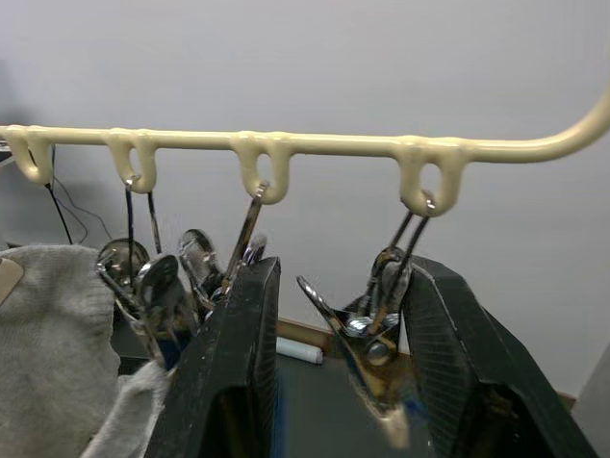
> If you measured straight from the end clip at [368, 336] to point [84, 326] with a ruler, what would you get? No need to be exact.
14 centimeters.
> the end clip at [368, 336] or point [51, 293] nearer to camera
The end clip at [368, 336].
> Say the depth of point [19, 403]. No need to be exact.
15 centimeters.
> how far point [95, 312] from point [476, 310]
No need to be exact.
16 centimeters.
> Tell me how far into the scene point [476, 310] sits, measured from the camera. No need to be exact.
7 centimeters.
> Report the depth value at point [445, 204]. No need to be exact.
11 centimeters.
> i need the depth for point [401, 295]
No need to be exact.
9 centimeters.
